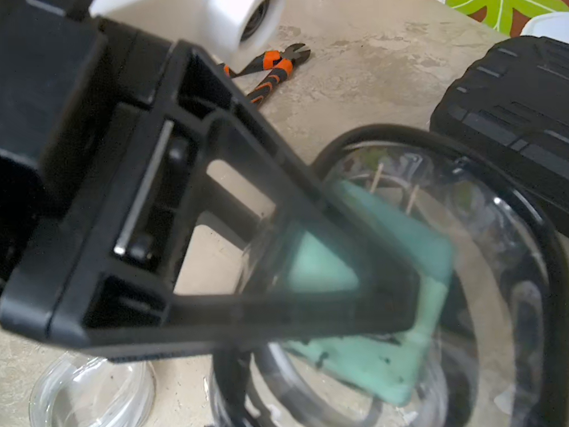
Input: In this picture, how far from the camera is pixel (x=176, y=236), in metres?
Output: About 0.079 metres.
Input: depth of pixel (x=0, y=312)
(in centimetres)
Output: About 5.6 centimetres.
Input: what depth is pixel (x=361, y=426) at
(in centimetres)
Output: About 9.5 centimetres.
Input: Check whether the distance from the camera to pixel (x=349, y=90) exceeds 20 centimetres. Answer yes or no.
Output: Yes.
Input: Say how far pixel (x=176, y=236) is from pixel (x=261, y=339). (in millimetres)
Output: About 28 millimetres.
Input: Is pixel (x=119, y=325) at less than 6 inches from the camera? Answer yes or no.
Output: Yes.
